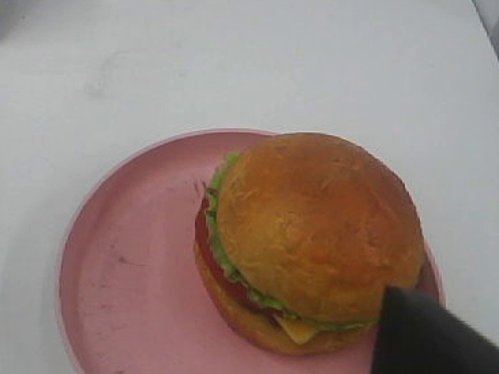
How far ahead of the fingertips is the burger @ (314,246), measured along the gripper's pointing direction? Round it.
17 centimeters

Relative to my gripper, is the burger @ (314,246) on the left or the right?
Right

